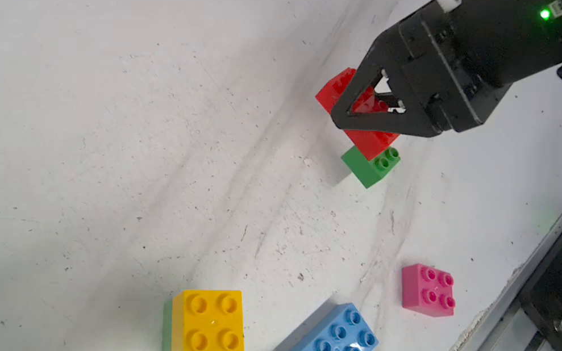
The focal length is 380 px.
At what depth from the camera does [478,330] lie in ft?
1.183

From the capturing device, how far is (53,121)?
0.258m

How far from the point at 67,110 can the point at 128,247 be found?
0.110 metres

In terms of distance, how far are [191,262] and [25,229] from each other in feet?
0.378

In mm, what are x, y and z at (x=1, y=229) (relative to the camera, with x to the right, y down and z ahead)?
(-182, 34, 220)

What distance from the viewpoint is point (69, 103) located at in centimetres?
26.7

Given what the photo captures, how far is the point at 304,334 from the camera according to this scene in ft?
0.955

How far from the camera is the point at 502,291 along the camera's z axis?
0.388 m

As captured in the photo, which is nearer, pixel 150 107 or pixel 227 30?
pixel 150 107

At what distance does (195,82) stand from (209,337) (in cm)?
20.7

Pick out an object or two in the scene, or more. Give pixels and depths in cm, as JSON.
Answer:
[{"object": "long glossy red studded brick", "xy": [374, 141], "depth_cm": 30.3}, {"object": "yellow cube", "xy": [212, 323], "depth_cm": 19.0}]

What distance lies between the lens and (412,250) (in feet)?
1.182

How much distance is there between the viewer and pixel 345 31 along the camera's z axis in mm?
427

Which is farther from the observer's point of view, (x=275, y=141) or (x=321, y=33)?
(x=321, y=33)

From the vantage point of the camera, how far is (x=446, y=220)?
1.278 ft

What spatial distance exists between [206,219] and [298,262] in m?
0.078

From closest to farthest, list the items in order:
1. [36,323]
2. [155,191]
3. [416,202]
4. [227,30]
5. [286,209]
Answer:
[36,323] → [155,191] → [286,209] → [227,30] → [416,202]

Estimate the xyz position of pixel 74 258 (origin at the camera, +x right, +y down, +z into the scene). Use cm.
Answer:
(-13.8, 5.2, 23.5)
